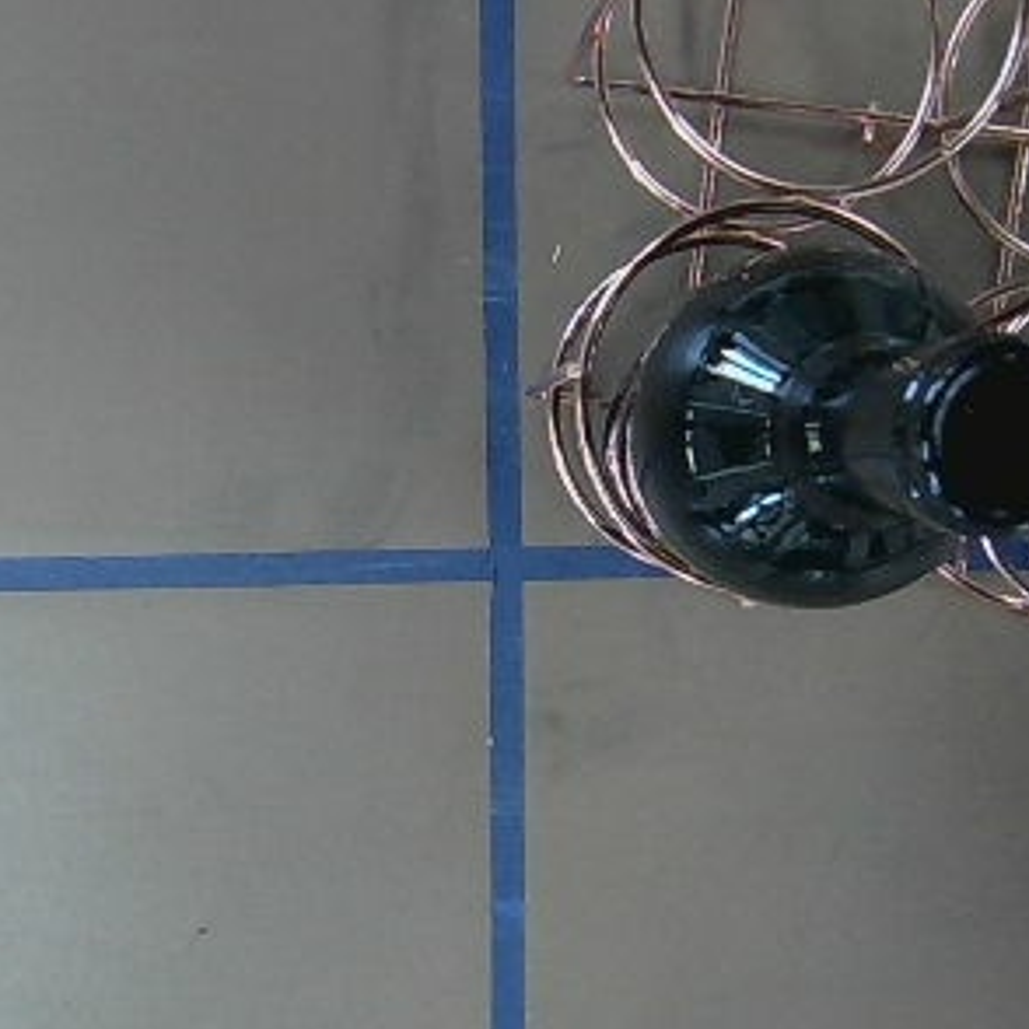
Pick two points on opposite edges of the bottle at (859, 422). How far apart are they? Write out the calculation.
Physical span ~ 6.8 cm
Opposite edges: (784, 249), (925, 573)
Span in pixels = sqrt((925 - 784)**2 + (573 - 249)**2) = 353 px
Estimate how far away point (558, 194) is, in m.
0.470
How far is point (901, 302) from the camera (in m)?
0.304
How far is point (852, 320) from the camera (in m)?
0.298
